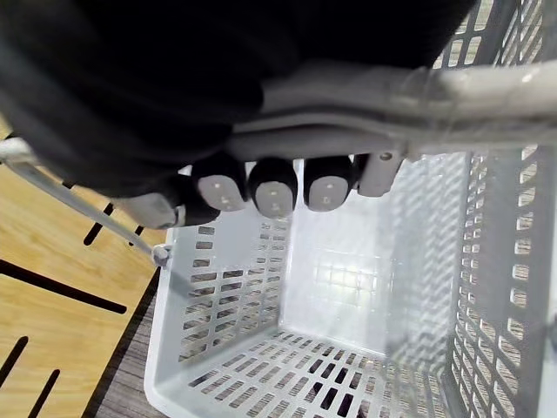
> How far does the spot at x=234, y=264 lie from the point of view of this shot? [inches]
11.0 inches.
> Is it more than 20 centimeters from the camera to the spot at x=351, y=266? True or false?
True.
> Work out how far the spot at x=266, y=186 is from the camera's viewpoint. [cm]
8.2 centimeters.
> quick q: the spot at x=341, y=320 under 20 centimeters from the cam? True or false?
False.
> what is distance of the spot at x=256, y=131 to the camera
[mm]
72 millimeters.
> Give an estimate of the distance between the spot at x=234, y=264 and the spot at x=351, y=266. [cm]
14.7 centimeters.
